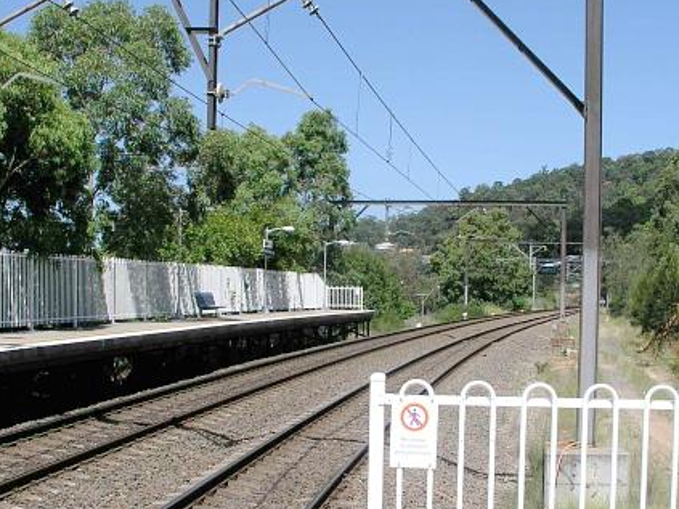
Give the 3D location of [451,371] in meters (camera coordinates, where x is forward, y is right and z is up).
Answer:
(26.56, 2.60, -2.71)

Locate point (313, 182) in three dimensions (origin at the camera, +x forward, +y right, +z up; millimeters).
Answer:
(77504, -1708, 4811)

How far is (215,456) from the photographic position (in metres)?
13.4

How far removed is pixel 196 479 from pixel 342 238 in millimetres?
67086

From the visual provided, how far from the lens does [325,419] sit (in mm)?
17489

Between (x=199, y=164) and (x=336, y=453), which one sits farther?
(x=199, y=164)

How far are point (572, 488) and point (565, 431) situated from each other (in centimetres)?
548

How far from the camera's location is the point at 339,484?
1162cm

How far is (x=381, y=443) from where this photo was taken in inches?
237

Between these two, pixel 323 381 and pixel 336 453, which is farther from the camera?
pixel 323 381

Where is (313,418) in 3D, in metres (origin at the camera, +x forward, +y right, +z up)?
(17.15, -0.38, -2.44)

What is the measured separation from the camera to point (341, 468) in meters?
12.5

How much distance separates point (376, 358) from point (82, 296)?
28.5 ft

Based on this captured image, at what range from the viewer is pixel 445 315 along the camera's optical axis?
75.9m

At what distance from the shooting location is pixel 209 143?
37795mm

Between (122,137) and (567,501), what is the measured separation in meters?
26.3

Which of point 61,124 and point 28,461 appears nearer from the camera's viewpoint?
point 28,461

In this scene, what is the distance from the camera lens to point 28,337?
70.1 ft

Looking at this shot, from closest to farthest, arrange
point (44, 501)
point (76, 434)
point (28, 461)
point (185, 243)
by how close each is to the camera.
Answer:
point (44, 501), point (28, 461), point (76, 434), point (185, 243)

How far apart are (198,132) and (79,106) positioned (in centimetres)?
363

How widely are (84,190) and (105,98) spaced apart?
751cm

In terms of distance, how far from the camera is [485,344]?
38978mm

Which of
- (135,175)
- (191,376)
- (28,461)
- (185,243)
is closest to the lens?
(28,461)
